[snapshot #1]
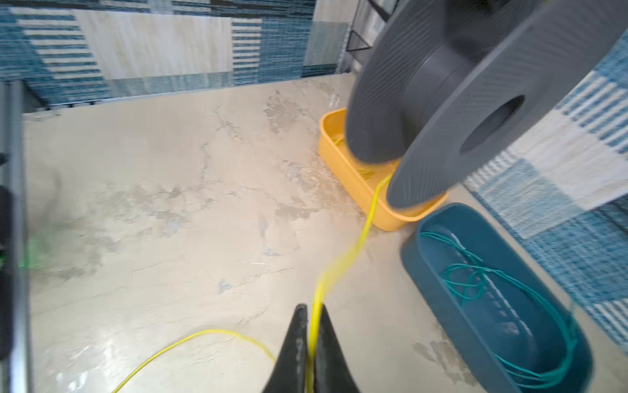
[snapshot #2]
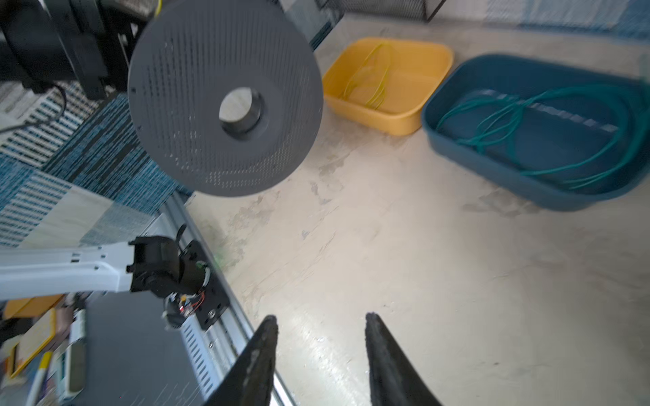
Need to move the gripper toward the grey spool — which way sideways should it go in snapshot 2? left
